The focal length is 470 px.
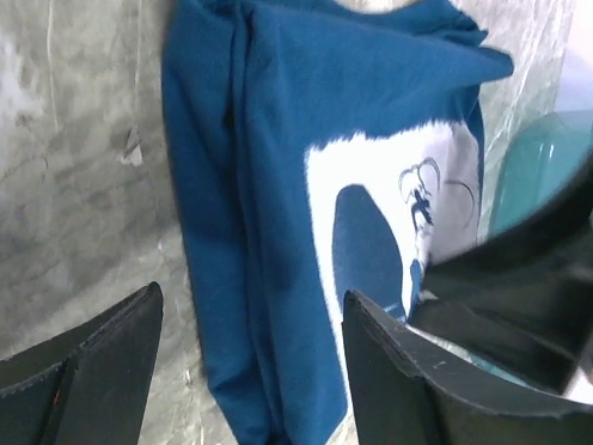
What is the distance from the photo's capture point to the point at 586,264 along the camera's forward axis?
7.96 inches

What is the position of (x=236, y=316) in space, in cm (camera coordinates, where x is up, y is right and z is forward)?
(-3.8, -2.5, 18.9)

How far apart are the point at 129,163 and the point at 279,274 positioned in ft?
0.209

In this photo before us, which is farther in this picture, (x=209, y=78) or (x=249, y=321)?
(x=249, y=321)

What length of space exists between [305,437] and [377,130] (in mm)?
136

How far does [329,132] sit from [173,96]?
2.46 inches

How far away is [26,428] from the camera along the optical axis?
0.066 metres

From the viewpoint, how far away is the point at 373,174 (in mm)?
222

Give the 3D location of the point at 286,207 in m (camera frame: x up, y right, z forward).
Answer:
(0.005, -0.004, 0.159)

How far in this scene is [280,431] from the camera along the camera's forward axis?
19.0 cm

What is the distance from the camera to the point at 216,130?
0.156 meters

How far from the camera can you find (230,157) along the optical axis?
0.528 ft

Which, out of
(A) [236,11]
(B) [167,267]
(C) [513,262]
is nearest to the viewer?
(A) [236,11]

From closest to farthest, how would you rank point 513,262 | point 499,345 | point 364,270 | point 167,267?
1. point 167,267
2. point 364,270
3. point 499,345
4. point 513,262

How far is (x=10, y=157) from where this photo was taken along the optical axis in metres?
0.126

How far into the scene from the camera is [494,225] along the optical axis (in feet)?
1.695

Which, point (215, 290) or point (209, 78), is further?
point (215, 290)

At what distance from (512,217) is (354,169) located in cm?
35.4

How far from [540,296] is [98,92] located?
205mm

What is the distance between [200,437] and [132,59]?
0.173m

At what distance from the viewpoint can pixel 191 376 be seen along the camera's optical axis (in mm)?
206

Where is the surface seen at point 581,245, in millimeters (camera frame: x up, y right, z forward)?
(-10, 122, 205)

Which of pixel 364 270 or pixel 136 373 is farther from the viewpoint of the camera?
pixel 364 270
